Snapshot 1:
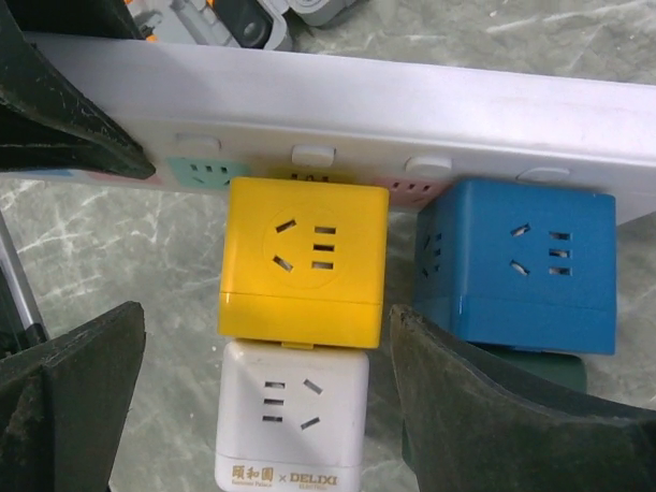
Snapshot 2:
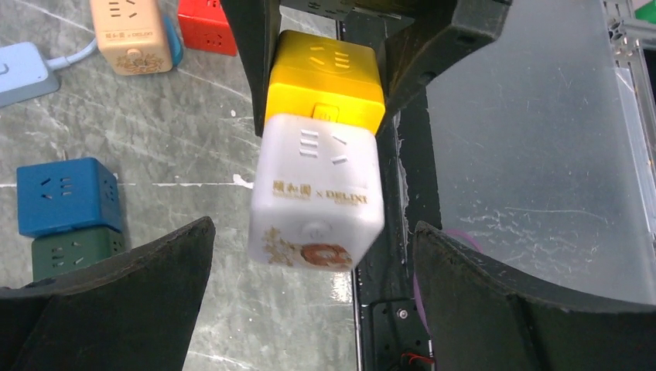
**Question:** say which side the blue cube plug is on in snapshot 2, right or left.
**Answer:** Left

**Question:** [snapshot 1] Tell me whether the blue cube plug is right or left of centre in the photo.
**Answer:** Right

